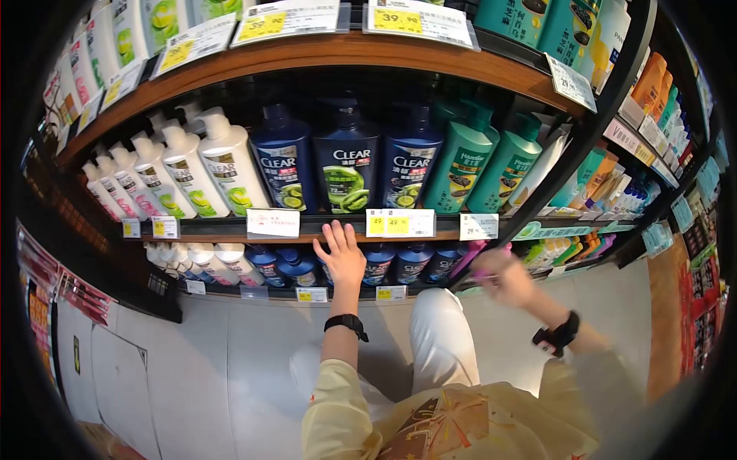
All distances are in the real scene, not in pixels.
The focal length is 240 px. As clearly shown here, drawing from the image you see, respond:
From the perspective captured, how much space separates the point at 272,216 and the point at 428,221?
28.0cm

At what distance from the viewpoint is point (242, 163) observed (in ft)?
0.981

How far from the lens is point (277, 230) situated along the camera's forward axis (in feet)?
1.284

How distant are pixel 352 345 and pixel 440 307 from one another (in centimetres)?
25.3

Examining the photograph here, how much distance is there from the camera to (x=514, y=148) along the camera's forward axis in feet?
1.046

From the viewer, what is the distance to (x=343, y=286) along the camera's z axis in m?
0.424

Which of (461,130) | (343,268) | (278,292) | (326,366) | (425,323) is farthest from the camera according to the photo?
(278,292)

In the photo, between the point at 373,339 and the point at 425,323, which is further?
the point at 373,339

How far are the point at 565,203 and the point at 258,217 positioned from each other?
0.672 metres

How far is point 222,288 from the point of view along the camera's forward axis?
65.2 cm

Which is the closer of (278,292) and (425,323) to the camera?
(425,323)

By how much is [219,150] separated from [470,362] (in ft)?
2.055

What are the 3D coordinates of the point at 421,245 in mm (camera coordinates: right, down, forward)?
(108, 47, 548)

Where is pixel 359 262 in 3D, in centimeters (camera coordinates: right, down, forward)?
(-3.1, 7.1, 45.0)

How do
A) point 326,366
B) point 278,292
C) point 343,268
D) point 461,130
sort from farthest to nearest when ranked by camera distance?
point 278,292, point 343,268, point 461,130, point 326,366

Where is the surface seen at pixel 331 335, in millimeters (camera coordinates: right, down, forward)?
(-69, 171, 336)

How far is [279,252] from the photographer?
48.8 cm

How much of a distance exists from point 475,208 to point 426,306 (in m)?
0.248

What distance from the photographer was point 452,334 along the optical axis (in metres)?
0.466

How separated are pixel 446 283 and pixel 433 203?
0.416 m

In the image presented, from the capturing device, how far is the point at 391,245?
0.548 m

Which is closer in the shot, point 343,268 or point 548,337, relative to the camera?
point 548,337

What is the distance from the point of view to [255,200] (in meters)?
0.373
